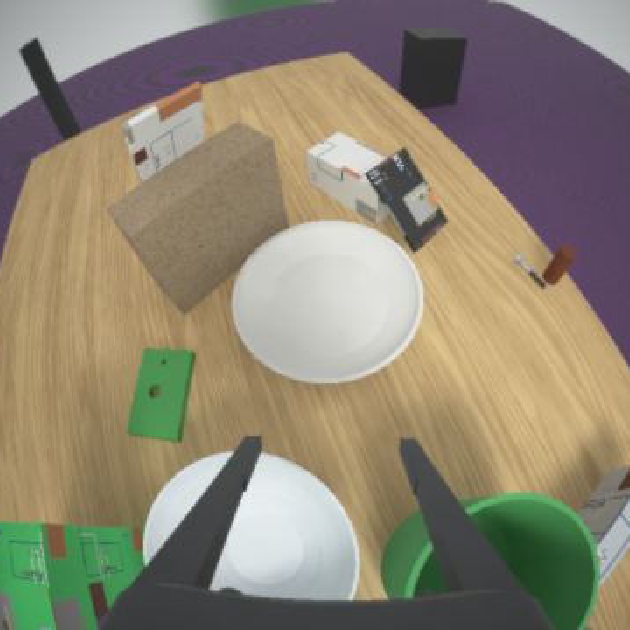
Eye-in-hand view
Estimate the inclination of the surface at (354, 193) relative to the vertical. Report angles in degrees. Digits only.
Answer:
0
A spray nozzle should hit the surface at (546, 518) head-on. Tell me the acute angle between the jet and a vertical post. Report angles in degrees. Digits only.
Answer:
90
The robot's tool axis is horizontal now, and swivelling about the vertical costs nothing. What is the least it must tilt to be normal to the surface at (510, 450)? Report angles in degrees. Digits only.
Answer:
90
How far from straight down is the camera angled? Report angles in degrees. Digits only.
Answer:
30
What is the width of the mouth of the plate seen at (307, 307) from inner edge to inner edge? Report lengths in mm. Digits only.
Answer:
139
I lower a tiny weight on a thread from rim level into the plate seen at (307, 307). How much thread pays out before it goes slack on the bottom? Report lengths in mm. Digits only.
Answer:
15
